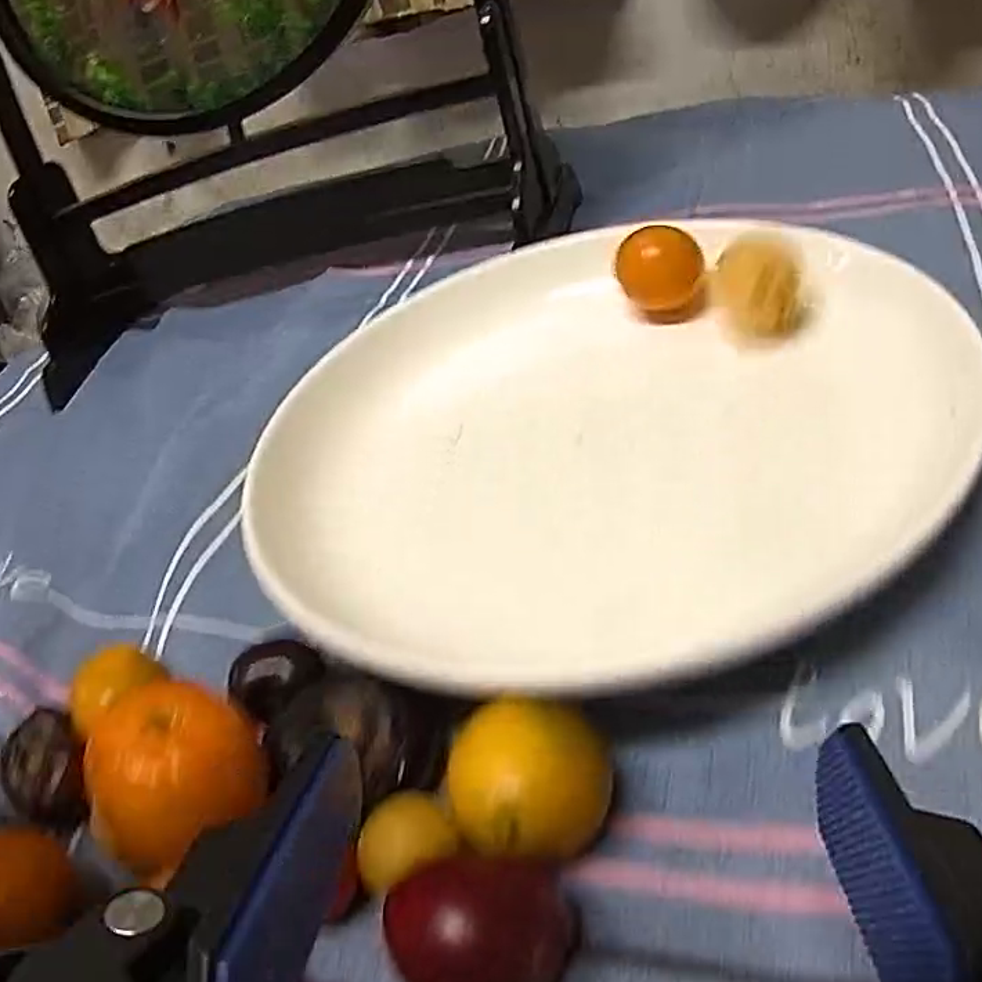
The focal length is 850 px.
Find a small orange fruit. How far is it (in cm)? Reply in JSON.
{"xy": [657, 269], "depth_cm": 33.2}
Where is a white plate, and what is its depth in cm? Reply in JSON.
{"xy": [606, 505], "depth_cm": 27.5}
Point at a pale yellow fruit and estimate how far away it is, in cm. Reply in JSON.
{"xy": [758, 284], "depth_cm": 31.4}
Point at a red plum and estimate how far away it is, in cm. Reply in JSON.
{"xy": [479, 935], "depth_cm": 14.8}
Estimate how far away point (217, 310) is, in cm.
49.8
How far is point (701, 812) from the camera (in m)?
0.19
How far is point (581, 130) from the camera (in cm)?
58.5
